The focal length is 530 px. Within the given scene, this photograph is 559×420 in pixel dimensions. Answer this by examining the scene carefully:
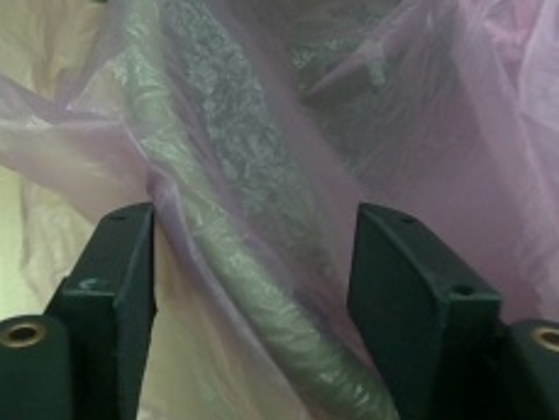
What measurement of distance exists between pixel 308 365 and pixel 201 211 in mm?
36

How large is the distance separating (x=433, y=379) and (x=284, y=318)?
2.9cm

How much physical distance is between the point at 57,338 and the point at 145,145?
62 millimetres

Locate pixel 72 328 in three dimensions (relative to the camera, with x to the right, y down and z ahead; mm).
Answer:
(-28, 16, 68)

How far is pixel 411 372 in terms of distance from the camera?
85 mm

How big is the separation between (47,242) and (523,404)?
254mm

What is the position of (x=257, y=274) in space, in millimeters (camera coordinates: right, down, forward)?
(-4, 12, 101)

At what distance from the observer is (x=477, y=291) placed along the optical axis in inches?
3.02

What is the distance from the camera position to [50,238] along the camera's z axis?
0.885 feet

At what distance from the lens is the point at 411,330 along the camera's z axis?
84 millimetres

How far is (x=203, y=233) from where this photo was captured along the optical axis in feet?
0.34

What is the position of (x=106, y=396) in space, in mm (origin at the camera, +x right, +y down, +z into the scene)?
(-24, 26, 71)

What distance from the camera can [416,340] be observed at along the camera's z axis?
8.3cm

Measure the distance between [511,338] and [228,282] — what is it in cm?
4.8

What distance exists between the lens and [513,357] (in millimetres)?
71

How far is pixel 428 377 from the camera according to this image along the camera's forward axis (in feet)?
0.26

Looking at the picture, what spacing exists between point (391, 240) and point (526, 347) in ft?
0.09

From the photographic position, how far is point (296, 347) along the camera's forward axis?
0.10 metres
